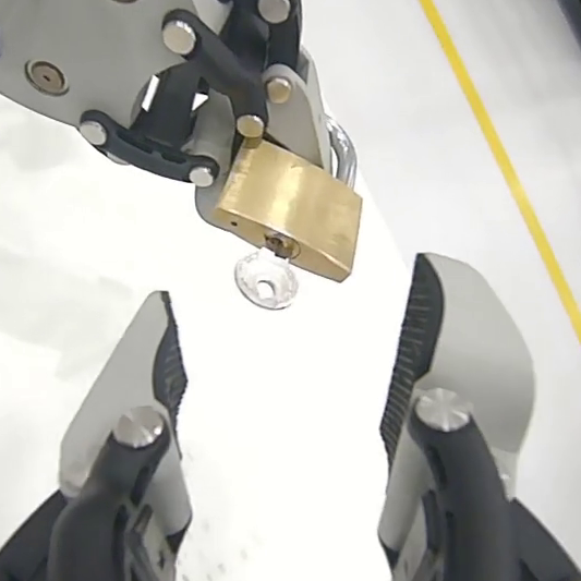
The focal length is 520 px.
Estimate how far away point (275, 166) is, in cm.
15.9
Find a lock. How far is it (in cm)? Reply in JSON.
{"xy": [291, 209], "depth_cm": 15.6}
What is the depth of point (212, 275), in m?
0.381
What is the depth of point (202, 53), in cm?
12.9
